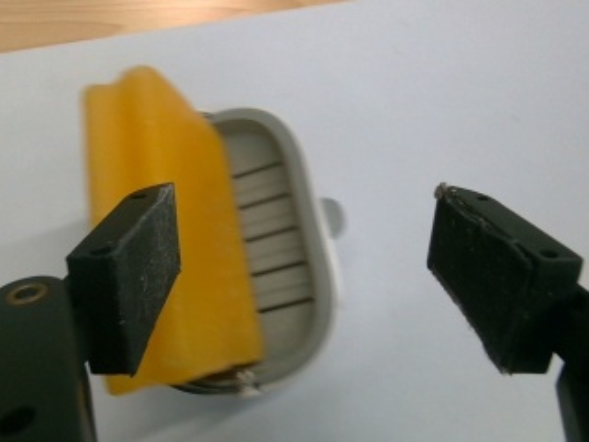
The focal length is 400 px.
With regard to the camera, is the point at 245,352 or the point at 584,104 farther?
the point at 584,104

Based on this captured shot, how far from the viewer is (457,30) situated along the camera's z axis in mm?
330

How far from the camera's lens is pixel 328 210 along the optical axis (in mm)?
191

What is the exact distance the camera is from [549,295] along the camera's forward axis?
0.245ft

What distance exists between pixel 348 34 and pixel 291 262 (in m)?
0.199

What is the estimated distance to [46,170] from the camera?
21.0 cm

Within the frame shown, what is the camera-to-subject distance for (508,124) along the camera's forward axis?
0.306 meters

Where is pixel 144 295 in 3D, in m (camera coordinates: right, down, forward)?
(-0.032, 0.016, 0.084)

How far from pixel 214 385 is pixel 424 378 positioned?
0.125m

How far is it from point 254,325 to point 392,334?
9.3cm

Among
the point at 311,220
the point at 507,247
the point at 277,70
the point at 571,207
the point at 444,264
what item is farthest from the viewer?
the point at 571,207

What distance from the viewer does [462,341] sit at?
236mm

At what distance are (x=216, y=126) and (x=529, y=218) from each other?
0.222 meters

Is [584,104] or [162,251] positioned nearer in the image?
[162,251]

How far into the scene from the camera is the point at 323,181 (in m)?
0.249

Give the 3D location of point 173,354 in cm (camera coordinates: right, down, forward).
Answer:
(-3.9, 4.3, 12.8)

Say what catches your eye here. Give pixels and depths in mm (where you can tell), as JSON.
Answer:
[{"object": "ribbed white dish", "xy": [295, 240], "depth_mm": 188}, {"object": "yellow sponge", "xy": [205, 244]}]

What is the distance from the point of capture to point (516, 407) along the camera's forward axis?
0.755 ft
